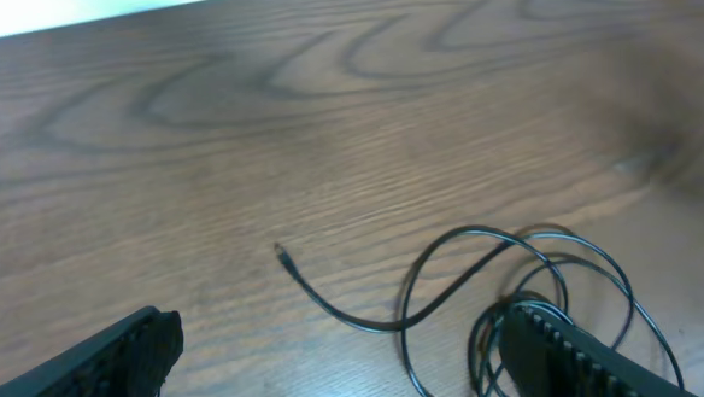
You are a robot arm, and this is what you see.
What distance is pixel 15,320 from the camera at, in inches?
about 11.6 inches
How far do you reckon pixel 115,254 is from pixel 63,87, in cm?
about 15.9 centimeters
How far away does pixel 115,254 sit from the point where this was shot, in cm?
about 31.9 centimeters
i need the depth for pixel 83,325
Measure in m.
about 0.302 meters
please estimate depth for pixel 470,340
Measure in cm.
about 36.6 centimeters
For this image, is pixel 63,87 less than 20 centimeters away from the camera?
no
